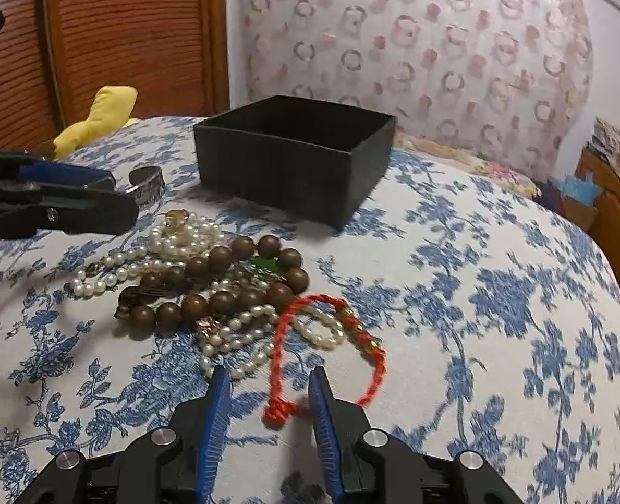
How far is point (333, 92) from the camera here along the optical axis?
6.528 ft

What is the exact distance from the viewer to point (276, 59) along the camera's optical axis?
196.9 centimetres

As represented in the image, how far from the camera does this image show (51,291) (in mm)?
158

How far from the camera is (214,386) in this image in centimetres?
9.8

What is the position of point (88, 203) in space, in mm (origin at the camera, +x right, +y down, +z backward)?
(-85, -22, -103)

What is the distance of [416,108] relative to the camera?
185.4cm

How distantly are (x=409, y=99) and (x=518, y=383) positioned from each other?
6.805 feet

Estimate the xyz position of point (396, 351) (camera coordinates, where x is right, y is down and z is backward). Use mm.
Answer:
(43, 47, -148)

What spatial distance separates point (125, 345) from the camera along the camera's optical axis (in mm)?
136

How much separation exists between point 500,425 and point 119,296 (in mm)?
215

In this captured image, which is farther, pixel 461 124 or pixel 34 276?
pixel 461 124

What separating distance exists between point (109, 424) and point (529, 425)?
200mm

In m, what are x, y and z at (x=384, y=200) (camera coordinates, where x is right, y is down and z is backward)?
(0.062, -0.044, -0.262)

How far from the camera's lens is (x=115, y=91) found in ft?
1.84

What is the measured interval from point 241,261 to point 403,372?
3.94 inches

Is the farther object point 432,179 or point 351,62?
point 351,62

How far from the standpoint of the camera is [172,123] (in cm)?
42.2

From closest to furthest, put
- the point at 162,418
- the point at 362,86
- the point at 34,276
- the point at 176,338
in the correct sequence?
the point at 162,418 < the point at 176,338 < the point at 34,276 < the point at 362,86

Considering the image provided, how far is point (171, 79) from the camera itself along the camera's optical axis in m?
1.03

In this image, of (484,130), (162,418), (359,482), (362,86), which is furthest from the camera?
(362,86)

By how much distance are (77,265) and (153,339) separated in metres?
0.10

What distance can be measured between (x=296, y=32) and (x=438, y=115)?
1.06 m

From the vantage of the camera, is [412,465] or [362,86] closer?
[412,465]
